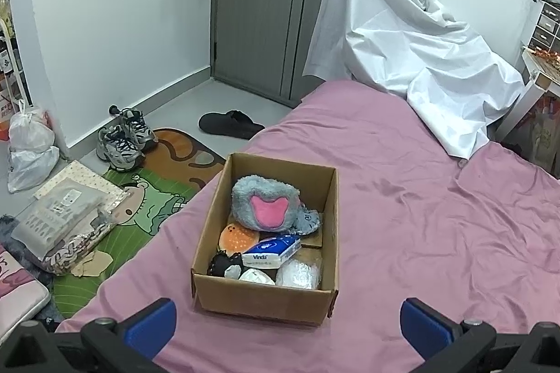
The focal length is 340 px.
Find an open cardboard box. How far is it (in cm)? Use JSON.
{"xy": [266, 303], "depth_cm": 36.2}
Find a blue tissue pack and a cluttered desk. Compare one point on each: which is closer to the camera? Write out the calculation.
Blue tissue pack: pixel (277, 250), depth ~ 41.0 cm
Cluttered desk: pixel (555, 68), depth ~ 68.4 cm
Compare the depths: 41.0 < 68.4
Closer: blue tissue pack
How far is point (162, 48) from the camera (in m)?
1.330
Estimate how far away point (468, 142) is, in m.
0.676
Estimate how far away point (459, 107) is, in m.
0.821
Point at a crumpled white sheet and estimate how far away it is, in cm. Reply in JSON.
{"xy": [408, 64], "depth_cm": 84.3}
